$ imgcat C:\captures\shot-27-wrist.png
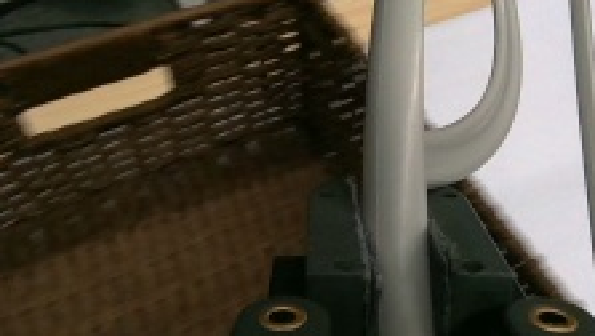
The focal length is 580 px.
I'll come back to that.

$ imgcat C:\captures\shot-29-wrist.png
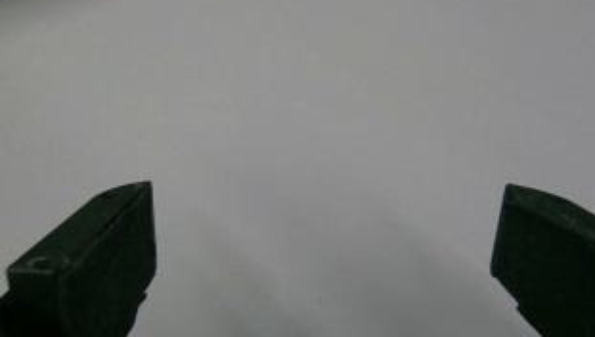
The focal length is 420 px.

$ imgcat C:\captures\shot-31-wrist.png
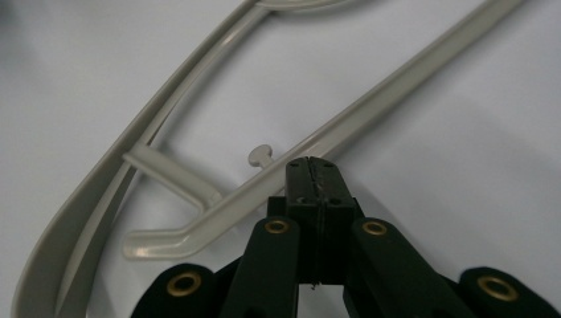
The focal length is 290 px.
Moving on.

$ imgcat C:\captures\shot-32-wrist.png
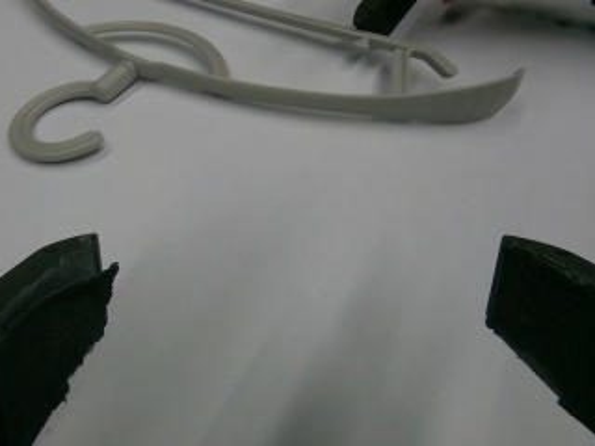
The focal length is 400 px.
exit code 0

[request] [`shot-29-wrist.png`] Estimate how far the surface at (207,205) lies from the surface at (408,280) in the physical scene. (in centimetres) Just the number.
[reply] 9.2
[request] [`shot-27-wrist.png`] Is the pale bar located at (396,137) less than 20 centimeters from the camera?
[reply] Yes.
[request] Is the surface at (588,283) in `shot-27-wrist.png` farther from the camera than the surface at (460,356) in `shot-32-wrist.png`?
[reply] Yes.
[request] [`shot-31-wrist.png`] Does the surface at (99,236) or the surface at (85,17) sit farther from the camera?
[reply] surface at (85,17)
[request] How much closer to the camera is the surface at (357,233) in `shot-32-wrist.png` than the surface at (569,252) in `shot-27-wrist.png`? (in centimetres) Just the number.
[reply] 18.4
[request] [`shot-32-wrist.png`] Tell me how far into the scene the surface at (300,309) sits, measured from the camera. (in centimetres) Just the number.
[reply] 16.5
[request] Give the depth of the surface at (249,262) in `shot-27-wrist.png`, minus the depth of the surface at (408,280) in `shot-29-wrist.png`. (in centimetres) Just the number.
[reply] 18.7
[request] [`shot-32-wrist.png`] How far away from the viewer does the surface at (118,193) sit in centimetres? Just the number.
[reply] 19.4
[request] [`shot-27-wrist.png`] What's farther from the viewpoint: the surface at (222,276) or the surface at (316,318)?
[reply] surface at (222,276)
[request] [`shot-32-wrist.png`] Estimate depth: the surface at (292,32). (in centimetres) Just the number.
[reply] 30.2
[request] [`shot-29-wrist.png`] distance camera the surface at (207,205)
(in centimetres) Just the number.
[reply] 18.9
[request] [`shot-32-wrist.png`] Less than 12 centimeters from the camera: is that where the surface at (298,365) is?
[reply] No.
